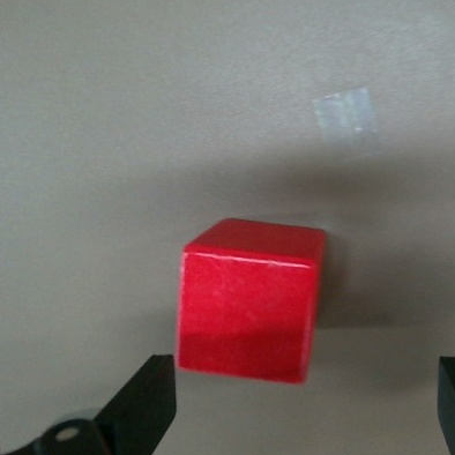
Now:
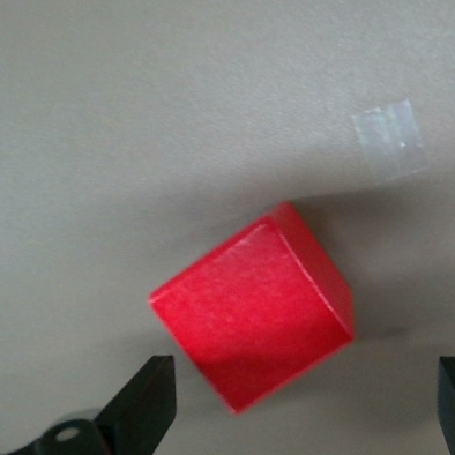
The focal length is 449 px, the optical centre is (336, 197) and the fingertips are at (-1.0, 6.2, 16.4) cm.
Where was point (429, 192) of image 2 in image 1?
[381, 174]
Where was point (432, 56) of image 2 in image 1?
[390, 47]
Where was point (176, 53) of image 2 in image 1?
[151, 32]
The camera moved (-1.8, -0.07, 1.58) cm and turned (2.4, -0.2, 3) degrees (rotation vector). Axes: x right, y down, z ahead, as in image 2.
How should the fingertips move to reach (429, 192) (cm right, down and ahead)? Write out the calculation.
Match in image 1: (381, 174)
Lens distortion: small
Without the rotation = (381, 174) rotated by (-2.4, 0.2, -3) degrees = (382, 190)
Shift in x = 382 - 429 = -47 px
Pixels from centre = 382 - 336 = 46 px
Depth = (focal length * move right - pixels from centre * move ahead) / shift = (449 * (-1.8) - 46 * 1.58) / (-47) = (-808.2 - 72.68) / (-47) = -880.88 / (-47) = 18.7 cm
Right of the camera = (x - centre x) * depth / focal length = (429 - 336) * 18.7 / 449 = 3.9 cm
Down from the camera = (y - centre y) * depth / focal length = (192 - 197) * 18.7 / 449 = -0.2 cm
From the fingertips = (right, down, depth) - fingertips = (3.9, -0.2, 18.7) - (-1.0, 6.2, 16.4) = (4.9, -6.4, 2.3) cm
Is that point where the fingertips would close? no
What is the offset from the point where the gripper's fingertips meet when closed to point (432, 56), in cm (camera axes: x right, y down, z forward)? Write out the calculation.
Match in image 1: (390, 47)
Lens distortion: small
Without the rotation = (390, 47) rotated by (-2.4, 0.2, -3) degrees = (384, 65)
Shift in x = 384 - 432 = -48 px
Pixels from centre = 384 - 336 = 48 px
Depth = (focal length * move right - pixels from centre * move ahead) / shift = (449 * (-1.8) - 48 * 1.58) / (-48) = (-808.2 - 75.84) / (-48) = -884.04 / (-48) = 18.4 cm
Right of the camera = (x - centre x) * depth / focal length = (432 - 336) * 18.4 / 449 = 3.9 cm
Down from the camera = (y - centre y) * depth / focal length = (56 - 197) * 18.4 / 449 = -5.8 cm
From the fingertips = (right, down, depth) - fingertips = (3.9, -5.8, 18.4) - (-1.0, 6.2, 16.4) = (4.9, -12.0, 2.0) cm
Is that point where the fingertips would close? no
